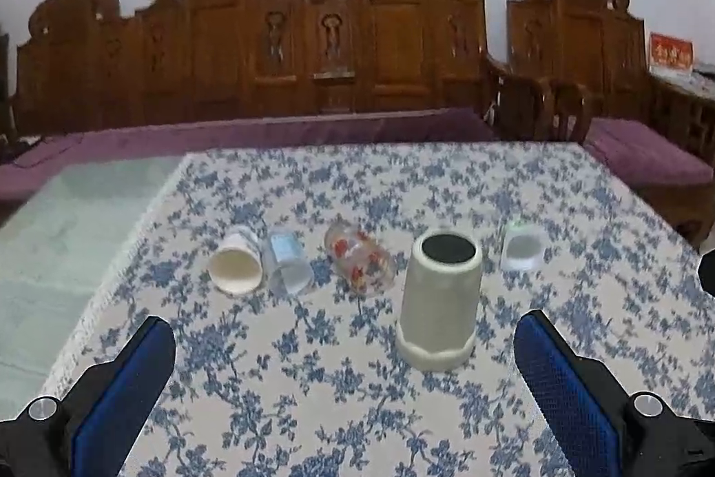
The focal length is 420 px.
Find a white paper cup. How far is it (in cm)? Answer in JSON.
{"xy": [236, 262], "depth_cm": 53.4}
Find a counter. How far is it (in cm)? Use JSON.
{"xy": [346, 419], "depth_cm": 37.3}
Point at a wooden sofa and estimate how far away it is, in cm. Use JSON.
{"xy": [333, 53], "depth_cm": 155.0}
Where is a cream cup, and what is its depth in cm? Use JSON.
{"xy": [439, 302], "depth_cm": 38.2}
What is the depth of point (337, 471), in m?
0.32
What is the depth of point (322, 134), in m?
1.40
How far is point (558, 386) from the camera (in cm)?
8.5
